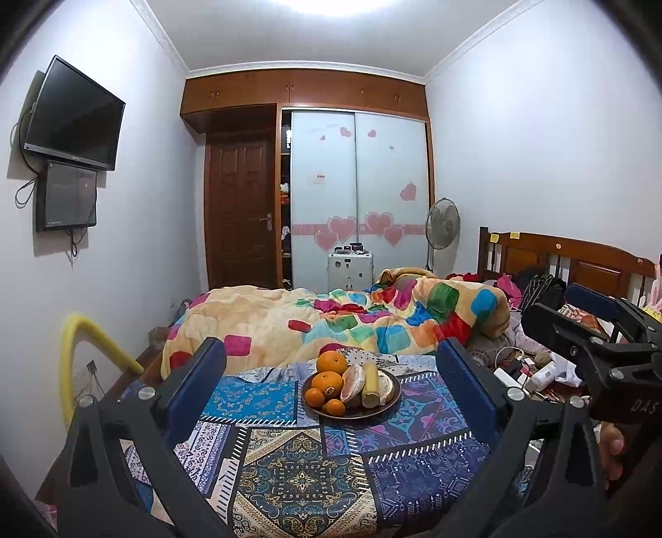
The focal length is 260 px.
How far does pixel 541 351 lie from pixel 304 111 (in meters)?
2.557

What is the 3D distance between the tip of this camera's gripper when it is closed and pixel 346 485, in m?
0.277

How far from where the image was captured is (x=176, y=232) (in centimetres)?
212.7

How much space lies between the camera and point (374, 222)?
2367mm

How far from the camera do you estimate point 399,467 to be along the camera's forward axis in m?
0.266

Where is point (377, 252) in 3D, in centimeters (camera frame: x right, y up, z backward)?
(43.4, 14.0, -241.0)

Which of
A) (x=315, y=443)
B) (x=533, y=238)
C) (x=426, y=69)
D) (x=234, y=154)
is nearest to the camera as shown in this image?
(x=315, y=443)

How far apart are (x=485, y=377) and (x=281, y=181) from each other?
7.862ft

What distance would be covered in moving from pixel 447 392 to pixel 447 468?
203 mm

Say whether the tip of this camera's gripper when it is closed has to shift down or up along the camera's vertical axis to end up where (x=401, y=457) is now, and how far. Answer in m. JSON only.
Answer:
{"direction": "down", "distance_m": 0.246}

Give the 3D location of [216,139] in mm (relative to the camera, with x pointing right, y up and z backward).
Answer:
(-1386, 1525, -2540)

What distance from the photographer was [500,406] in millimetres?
62

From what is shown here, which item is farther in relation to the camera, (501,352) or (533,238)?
(533,238)

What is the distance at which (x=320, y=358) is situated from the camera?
0.517 meters

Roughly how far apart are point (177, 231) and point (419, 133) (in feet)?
8.643

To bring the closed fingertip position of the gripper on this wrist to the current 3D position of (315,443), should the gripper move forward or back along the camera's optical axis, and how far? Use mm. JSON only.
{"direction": "forward", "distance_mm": 202}

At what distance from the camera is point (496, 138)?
1.384 meters

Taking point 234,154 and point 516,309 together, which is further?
point 234,154

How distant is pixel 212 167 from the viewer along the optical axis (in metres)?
2.600

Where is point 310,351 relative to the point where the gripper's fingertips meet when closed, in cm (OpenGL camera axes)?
(-6.3, -20.8, -57.1)

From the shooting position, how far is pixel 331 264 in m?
2.028

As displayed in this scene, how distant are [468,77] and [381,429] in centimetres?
241.9

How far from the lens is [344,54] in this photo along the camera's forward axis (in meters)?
1.802

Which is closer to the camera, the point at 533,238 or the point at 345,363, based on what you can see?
the point at 345,363

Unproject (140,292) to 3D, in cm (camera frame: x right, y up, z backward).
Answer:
(-136.6, -18.2, -142.5)

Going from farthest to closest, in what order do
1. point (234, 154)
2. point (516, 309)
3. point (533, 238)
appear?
point (234, 154)
point (533, 238)
point (516, 309)

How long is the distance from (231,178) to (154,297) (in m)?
1.639
